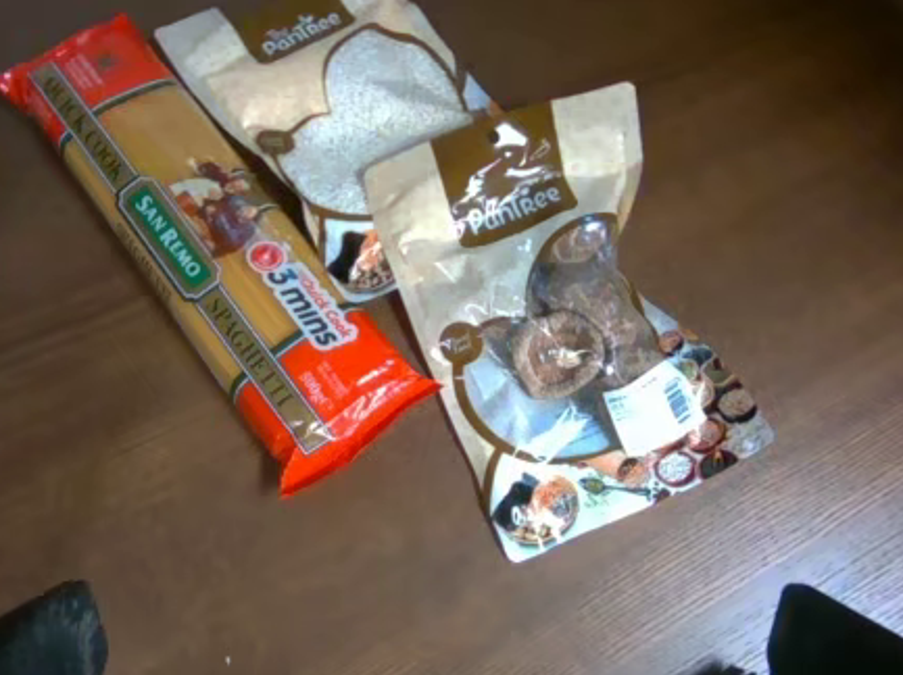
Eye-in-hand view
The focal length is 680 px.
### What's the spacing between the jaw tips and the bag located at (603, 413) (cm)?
~29.1 centimeters.

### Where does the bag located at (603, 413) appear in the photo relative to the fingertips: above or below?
Above.

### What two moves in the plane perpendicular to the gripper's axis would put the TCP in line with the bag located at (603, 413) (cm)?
8.9 centimeters to the right, then 10.4 centimeters down.

